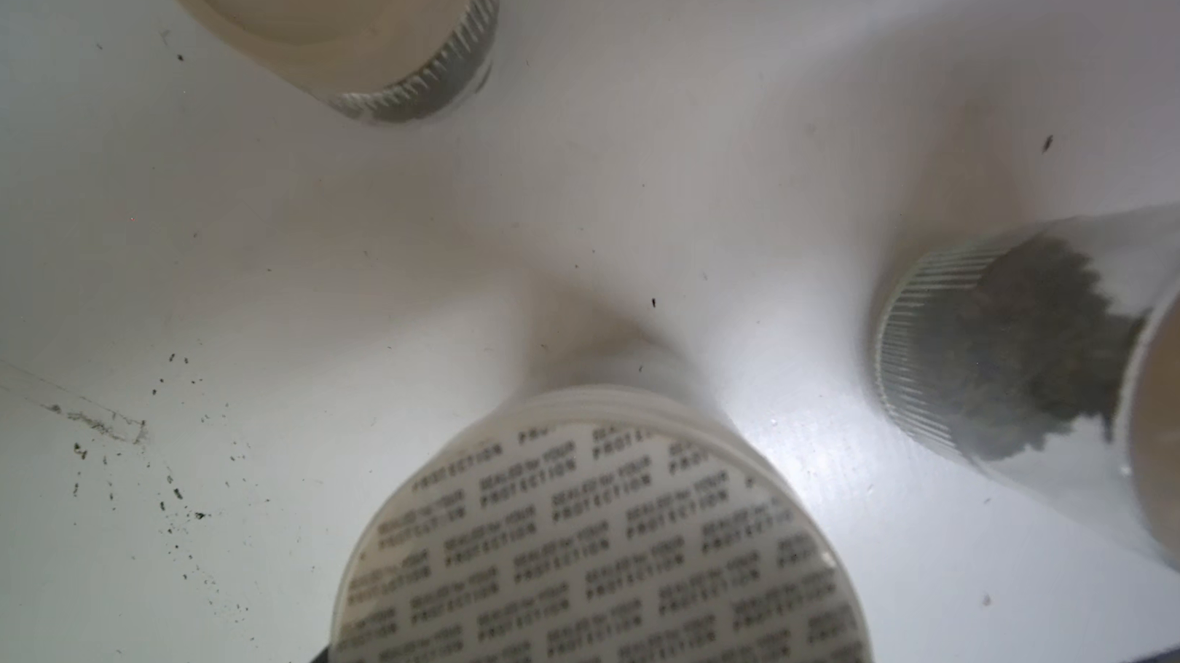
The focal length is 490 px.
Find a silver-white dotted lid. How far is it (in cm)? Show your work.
Position in the image: (599, 644)
Opposite edges: (335, 618), (862, 618)
Apparent size = 862 - 335 = 527 px
Physical size ~ 7.7 cm
Distance = focal length * physical size / apparent size = 490 * 7.7 / 527 = 7.2 cm
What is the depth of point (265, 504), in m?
0.23
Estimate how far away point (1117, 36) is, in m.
0.18
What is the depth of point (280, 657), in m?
0.24
